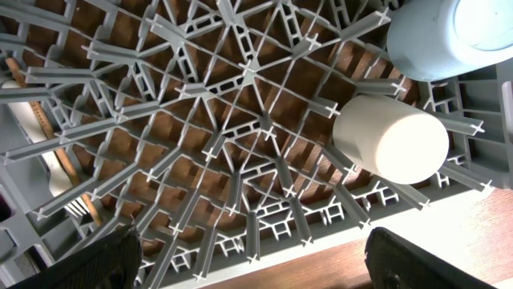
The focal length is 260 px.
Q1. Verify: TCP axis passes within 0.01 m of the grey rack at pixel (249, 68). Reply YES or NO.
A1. NO

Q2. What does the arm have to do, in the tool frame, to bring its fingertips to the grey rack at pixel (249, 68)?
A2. 0.006 m left, 0.031 m up, 0.198 m forward

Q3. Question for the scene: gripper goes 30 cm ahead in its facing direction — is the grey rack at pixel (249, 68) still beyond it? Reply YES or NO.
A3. NO

